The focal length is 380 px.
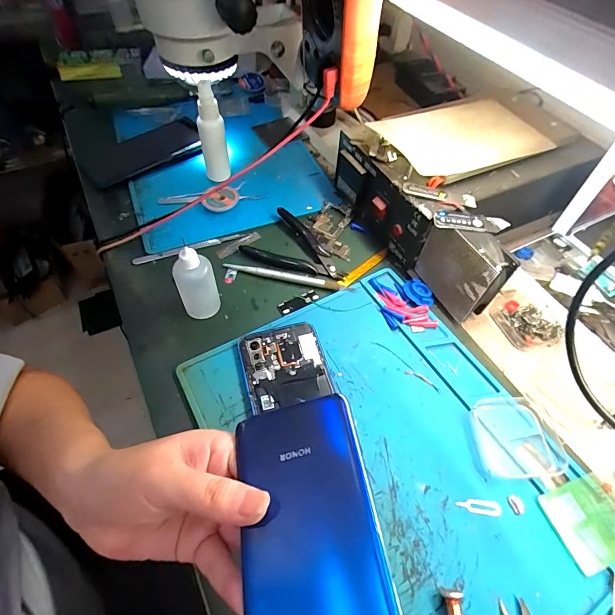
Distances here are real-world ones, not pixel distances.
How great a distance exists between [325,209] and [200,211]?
0.15 metres

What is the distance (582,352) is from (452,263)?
153mm

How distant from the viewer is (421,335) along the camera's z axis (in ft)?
1.23

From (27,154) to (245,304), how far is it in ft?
2.75

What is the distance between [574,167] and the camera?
1.330 ft

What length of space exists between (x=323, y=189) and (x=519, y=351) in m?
0.31

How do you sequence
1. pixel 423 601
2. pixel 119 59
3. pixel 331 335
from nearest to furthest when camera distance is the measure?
pixel 423 601, pixel 331 335, pixel 119 59

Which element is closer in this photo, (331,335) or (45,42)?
(331,335)

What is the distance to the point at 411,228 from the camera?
1.249 feet

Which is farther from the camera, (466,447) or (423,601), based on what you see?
(466,447)

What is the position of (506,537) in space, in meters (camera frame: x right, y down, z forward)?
(0.145, 0.168, 0.276)

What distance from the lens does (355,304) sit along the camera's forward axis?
395mm

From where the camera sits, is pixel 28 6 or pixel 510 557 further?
pixel 28 6

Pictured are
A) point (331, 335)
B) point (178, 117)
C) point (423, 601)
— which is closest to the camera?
point (423, 601)

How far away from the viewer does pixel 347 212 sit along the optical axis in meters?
0.48

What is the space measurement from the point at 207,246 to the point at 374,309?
20.6cm

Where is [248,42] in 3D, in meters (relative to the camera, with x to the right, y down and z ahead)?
(-0.063, -0.283, 0.404)

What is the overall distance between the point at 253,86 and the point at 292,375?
0.53 m

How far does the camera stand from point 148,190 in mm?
493

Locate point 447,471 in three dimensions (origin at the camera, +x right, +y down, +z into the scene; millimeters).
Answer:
(112, 132, 303)

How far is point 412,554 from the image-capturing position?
0.881 ft

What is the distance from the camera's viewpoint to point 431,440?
31.7 centimetres

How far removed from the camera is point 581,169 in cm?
40.6
